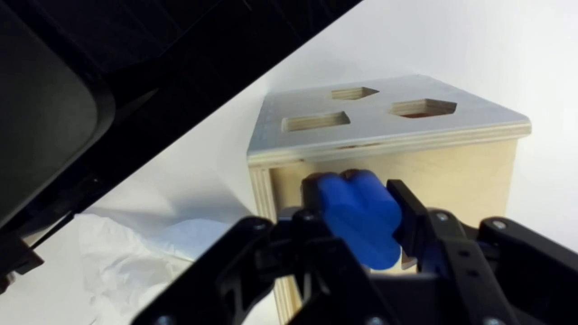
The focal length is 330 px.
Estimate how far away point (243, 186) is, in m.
0.336
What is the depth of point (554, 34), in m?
0.287
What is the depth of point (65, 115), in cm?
14.7
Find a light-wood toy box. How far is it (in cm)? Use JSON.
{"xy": [460, 176], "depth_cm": 18.4}
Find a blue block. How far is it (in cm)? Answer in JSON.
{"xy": [361, 221], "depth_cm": 14.5}
